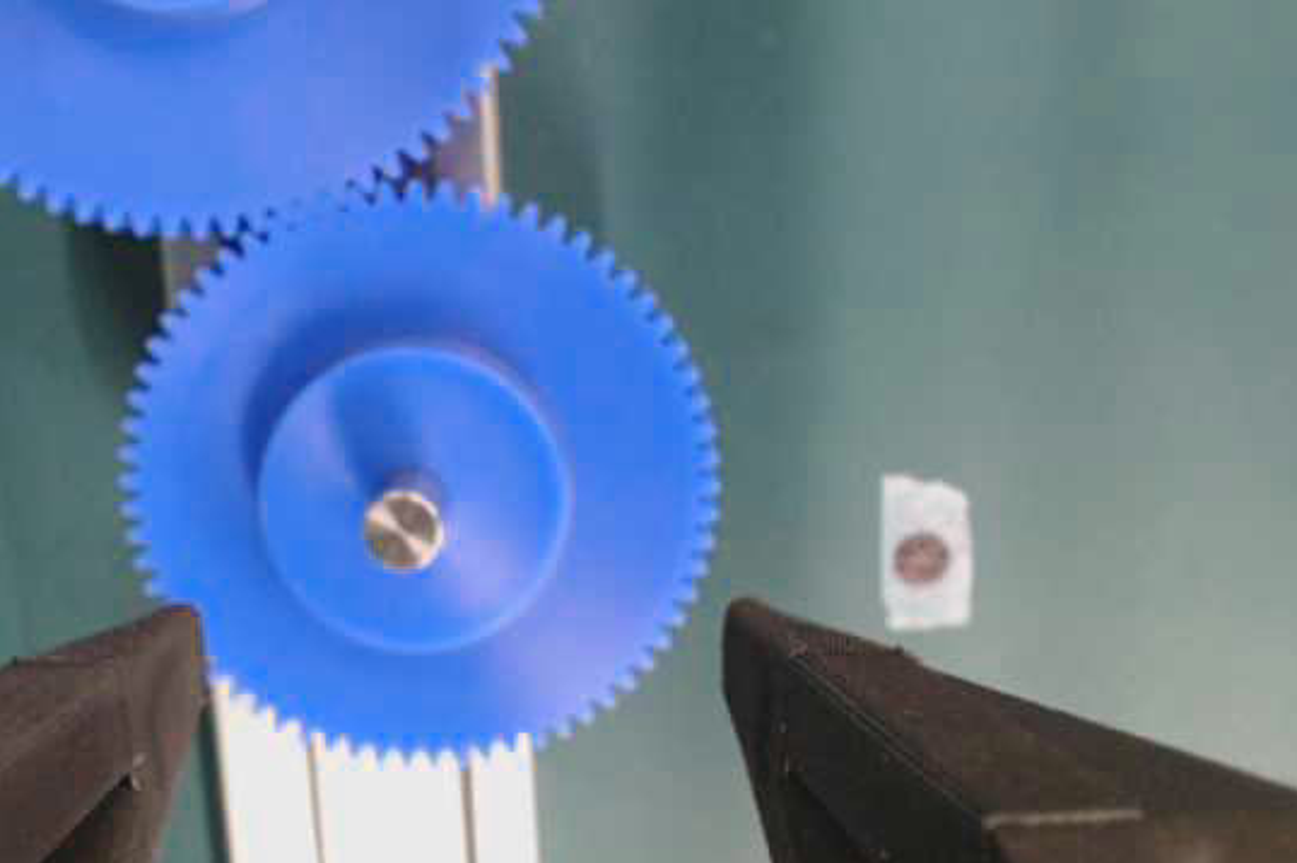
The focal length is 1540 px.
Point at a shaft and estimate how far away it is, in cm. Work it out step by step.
Position in the image: (403, 526)
Edges: (405, 485), (405, 572)
Span in pixels = 572 - 485 = 87 px
True span: about 1.3 cm
Distance from the camera = focal length * true span / span in pixels = 1540 * 1.3 / 87 = 23.0 cm
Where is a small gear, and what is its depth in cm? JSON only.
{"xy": [418, 471], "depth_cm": 24.9}
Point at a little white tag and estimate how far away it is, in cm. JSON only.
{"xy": [926, 550], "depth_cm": 31.7}
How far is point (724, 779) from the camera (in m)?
0.332
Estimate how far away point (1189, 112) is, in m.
0.292
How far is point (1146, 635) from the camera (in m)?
0.321
